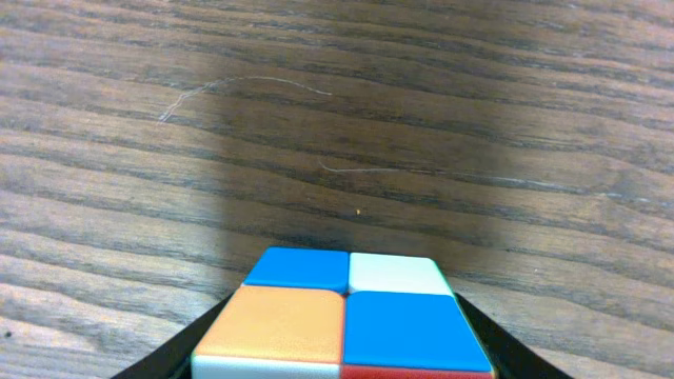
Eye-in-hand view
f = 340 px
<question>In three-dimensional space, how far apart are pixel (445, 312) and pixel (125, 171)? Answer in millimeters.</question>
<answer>100 millimeters.</answer>
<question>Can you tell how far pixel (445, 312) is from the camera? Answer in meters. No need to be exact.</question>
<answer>0.07 meters.</answer>
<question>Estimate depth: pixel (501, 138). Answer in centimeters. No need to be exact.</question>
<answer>10 centimeters.</answer>
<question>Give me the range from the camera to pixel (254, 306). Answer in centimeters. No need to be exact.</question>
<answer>7 centimeters.</answer>
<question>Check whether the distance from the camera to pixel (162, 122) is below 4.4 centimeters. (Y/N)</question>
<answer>N.</answer>
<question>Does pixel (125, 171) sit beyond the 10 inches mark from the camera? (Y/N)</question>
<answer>N.</answer>
